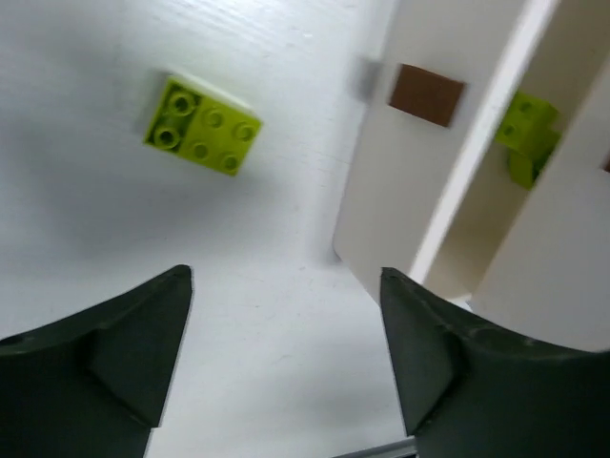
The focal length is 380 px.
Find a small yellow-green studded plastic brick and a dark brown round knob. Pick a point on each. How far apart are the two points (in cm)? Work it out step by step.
Small yellow-green studded plastic brick: at (202, 138), depth ~ 17.2 cm
Dark brown round knob: at (426, 95), depth ~ 17.1 cm
Difference across the image ~ 10.5 cm
Depth difference = 17.2 - 17.1 = 0.1 cm
Distance = sqrt(difference across the image**2 + depth difference**2) = sqrt(10.5**2 + 0.1**2) = 10.5 cm
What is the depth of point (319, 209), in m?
0.25
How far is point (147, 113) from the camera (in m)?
0.17
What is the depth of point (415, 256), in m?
0.20
